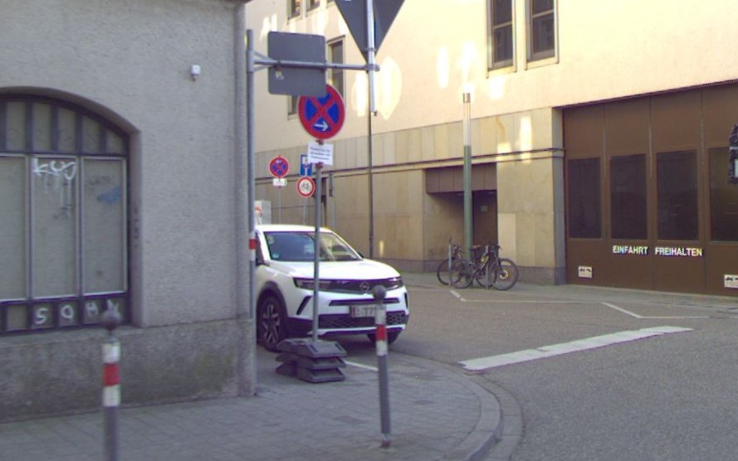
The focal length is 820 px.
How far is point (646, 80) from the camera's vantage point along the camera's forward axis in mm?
17490

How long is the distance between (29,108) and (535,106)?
1528cm

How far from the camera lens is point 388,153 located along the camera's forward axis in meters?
25.0

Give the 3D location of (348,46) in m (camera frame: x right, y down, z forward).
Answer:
(-0.69, -5.77, 26.55)

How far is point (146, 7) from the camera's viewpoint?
688 centimetres

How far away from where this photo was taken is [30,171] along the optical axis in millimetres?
6410

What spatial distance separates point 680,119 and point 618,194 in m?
4.35

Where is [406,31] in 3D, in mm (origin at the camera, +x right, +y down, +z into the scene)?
(1079, -5637, 23999)

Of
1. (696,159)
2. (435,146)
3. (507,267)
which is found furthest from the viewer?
(435,146)

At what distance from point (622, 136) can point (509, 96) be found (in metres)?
3.29

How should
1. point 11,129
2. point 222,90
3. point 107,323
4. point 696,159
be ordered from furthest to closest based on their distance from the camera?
point 696,159, point 222,90, point 107,323, point 11,129

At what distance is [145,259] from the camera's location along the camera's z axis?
6.89m

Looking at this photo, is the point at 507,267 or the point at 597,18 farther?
the point at 507,267

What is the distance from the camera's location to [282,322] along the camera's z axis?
9908 mm

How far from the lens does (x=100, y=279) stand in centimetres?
692

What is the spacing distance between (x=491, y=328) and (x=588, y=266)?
8.55m

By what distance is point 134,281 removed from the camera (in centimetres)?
695

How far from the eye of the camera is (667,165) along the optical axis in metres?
17.7

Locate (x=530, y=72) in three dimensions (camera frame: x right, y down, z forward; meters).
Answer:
(3.94, -3.72, 20.13)

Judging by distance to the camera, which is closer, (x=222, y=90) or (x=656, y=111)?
(x=222, y=90)

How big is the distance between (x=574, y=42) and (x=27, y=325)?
1536 centimetres

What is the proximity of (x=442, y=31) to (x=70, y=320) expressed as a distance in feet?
58.0

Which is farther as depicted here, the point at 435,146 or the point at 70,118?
the point at 435,146
